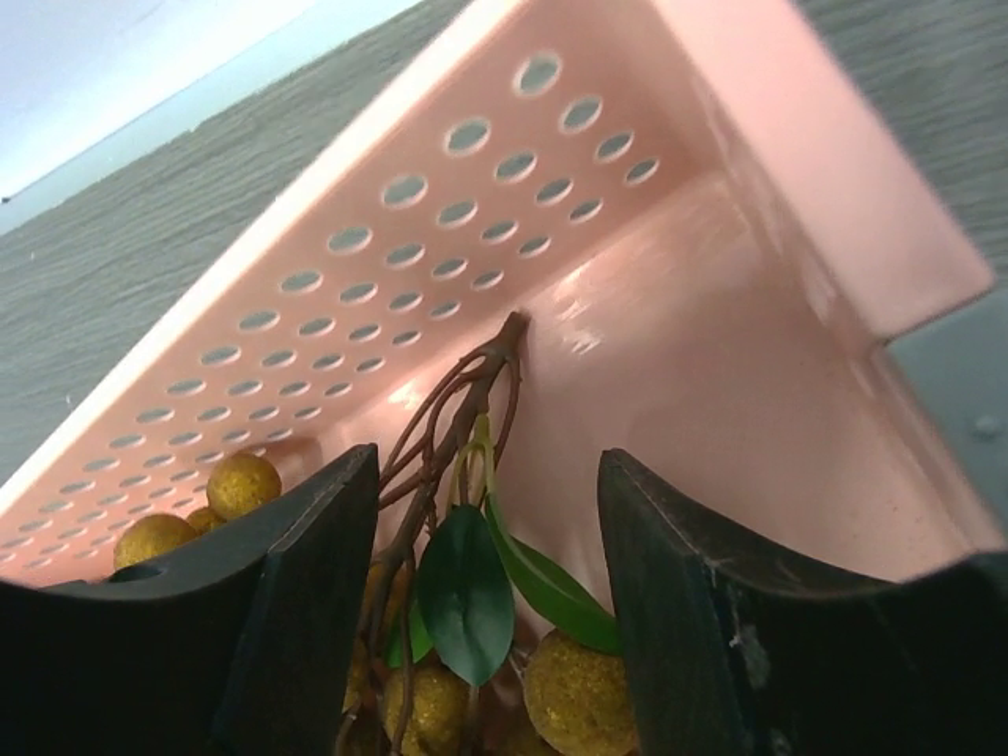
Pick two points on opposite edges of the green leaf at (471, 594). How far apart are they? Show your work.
True size ≈ 2.1 cm
Edges: (421, 615), (508, 580)
Size in the image = √((508 - 421)² + (615 - 580)²) = 94 px
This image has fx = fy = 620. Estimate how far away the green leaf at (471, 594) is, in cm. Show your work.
Depth = focal length · true size / size in the image = 620 · 2.1 / 94 = 13.9 cm
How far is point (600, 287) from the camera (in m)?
0.16
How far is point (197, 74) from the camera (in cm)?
26.0
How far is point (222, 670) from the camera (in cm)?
6.5
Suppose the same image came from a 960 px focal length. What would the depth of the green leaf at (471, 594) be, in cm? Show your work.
Depth = focal length · true size / size in the image = 960 · 2.1 / 94 = 21.4 cm
